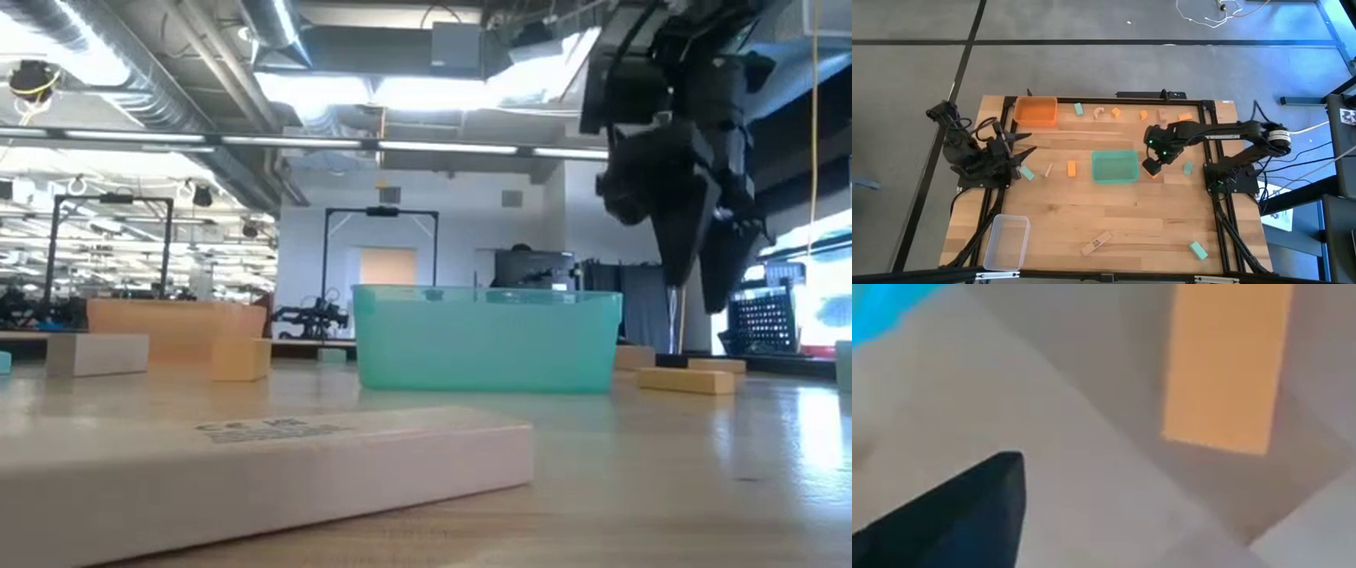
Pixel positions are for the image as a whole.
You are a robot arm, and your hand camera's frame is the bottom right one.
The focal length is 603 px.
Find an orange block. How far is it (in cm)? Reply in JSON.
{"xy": [1232, 335], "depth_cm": 16.1}
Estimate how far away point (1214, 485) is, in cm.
18.8
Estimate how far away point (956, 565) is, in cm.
7.8
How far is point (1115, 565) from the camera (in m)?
0.208
